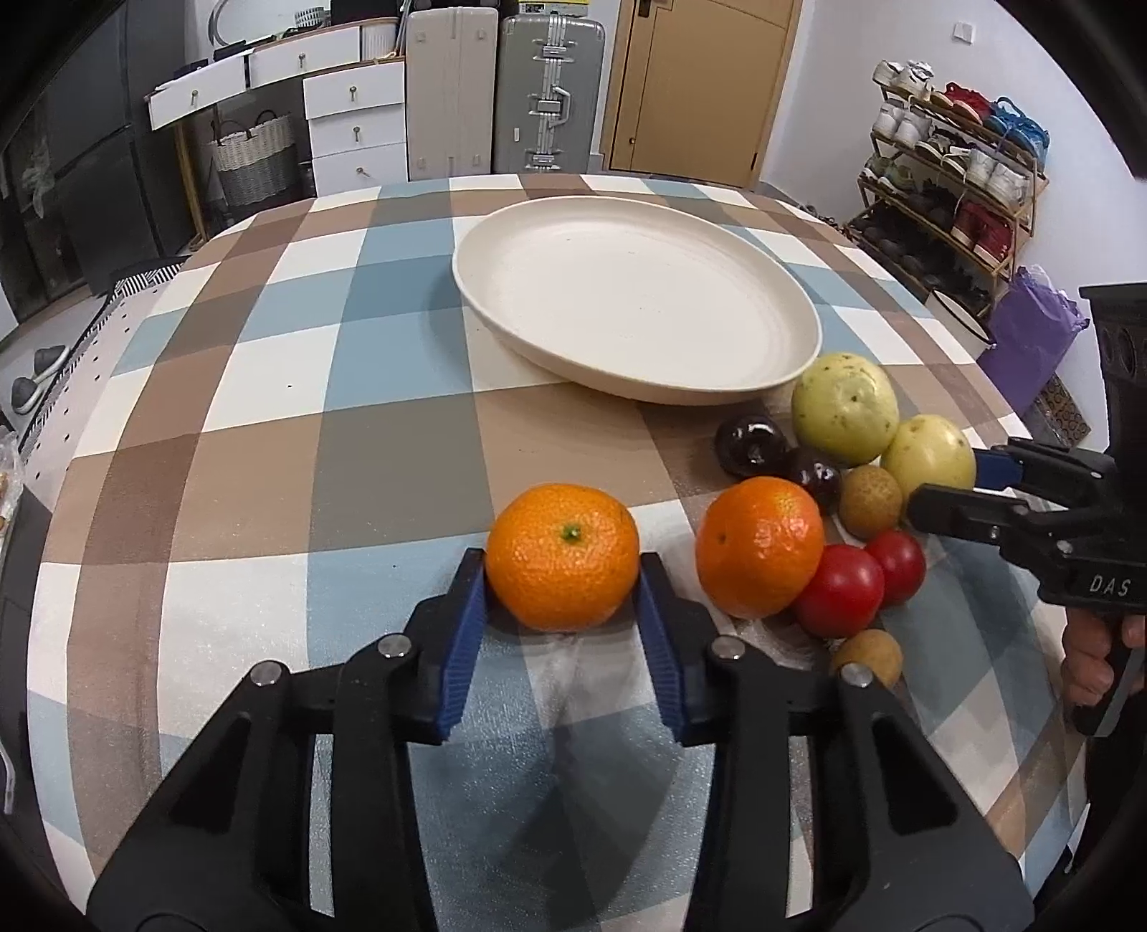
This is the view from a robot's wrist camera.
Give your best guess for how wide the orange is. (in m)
0.039 m
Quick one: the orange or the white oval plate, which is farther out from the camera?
the white oval plate
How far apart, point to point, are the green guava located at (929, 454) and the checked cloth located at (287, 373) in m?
0.279 m
